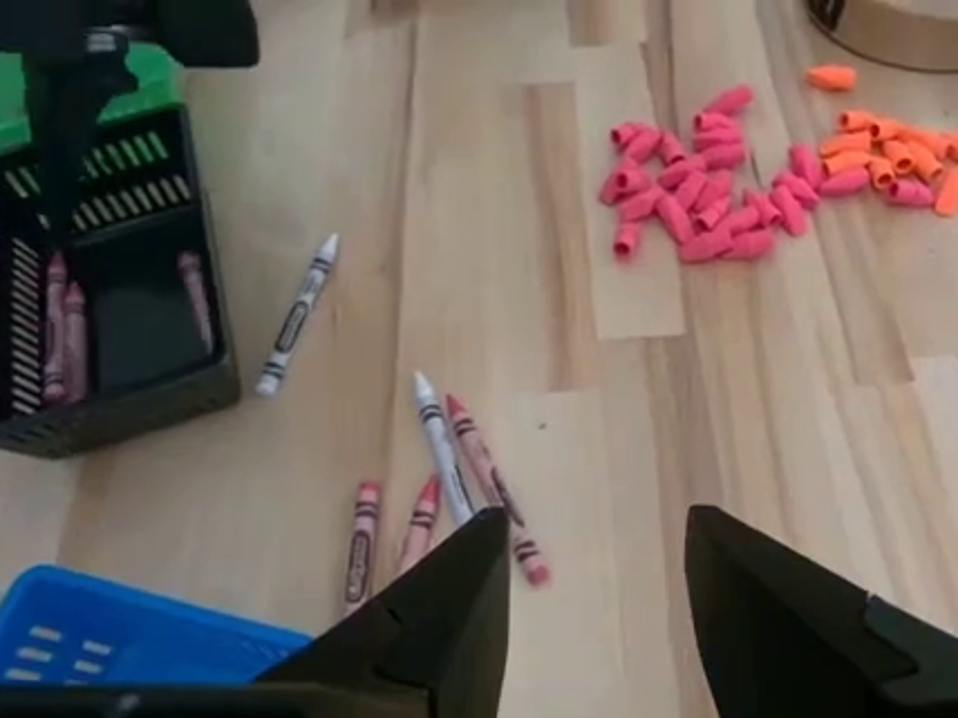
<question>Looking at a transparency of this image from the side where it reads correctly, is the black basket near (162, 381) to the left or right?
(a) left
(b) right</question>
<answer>a</answer>
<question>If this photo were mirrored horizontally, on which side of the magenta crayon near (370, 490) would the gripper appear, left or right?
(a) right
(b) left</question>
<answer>b</answer>
